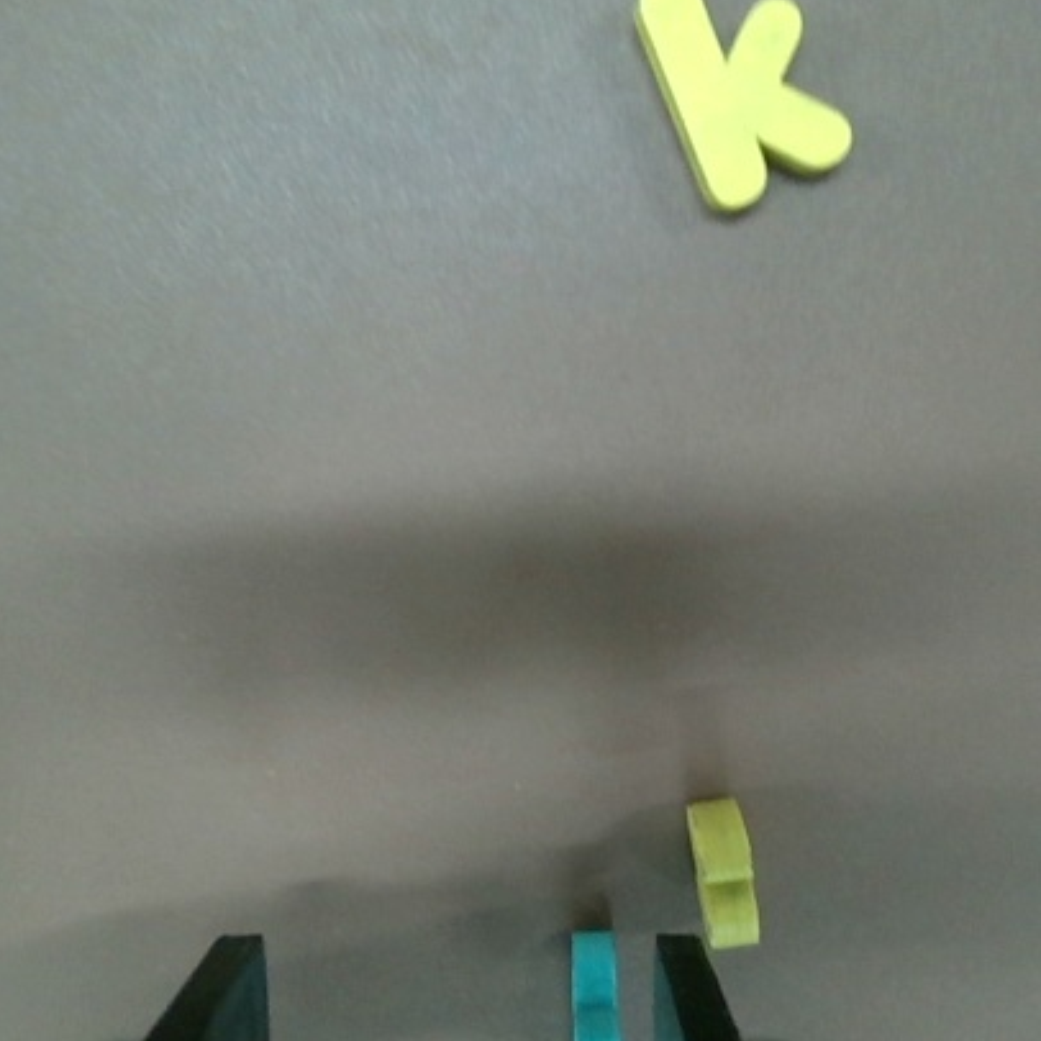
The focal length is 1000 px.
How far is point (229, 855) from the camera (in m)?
0.177
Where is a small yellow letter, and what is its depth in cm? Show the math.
Position in the image: (719, 873)
Endpoints: (713, 799), (736, 946)
Span in pixels = sqrt((736 - 713)^2 + (946 - 799)^2) = 149 px
True span: about 2.5 cm
Depth = focal length * true span / span in pixels = 1000 * 2.5 / 149 = 16.8 cm
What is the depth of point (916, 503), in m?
0.163
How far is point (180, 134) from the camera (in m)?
0.148
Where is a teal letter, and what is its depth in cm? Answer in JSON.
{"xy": [591, 1021], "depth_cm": 17.8}
